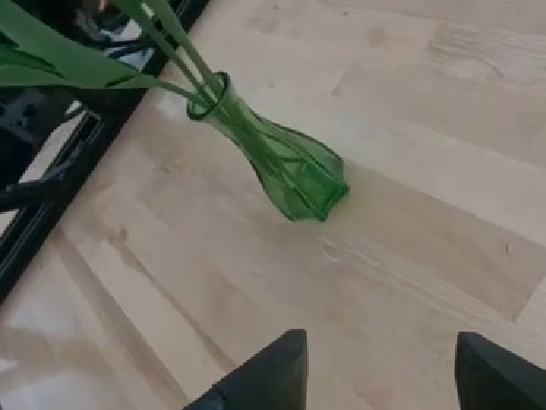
From the camera's view, which side of the leaf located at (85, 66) faces away from the green vase, left or right, so a sideways reach there won't hit the green vase? Format: JSON
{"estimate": "left"}
Turn this picture upside down. Is the green vase then on the right or left of the leaf? Format: JSON
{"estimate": "left"}
Suppose someone stood far beyond both objects, looking straight back toward the camera. Which would be nearer to them, the green vase or the leaf? Format: JSON
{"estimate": "the green vase"}
Would the green vase need a longer hook than the leaf to pull it in to the camera? Format: JSON
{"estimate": "yes"}
If a waterline drawn on the image rose steadily from its bottom edge, which of the leaf or the green vase would it reach first? Format: JSON
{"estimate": "the green vase"}
